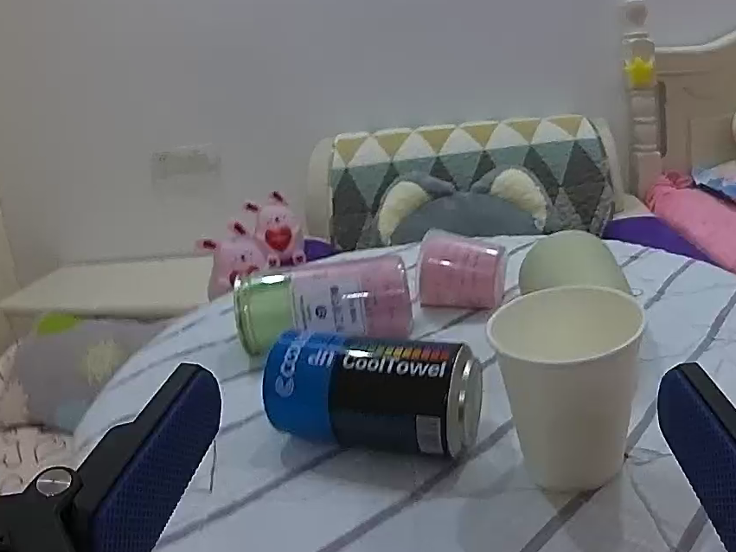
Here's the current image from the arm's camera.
The nearer to the camera, of the pink roll near [458, 271] and the green cup near [560, 259], is the green cup.
In reality, the pink roll near [458, 271] is 7cm wide.
In this image, the depth of the CoolTowel can near [401, 395] is roughly 25cm.
The 3D distance between the CoolTowel can near [401, 395] and the green cup near [560, 259] comes to 16cm.
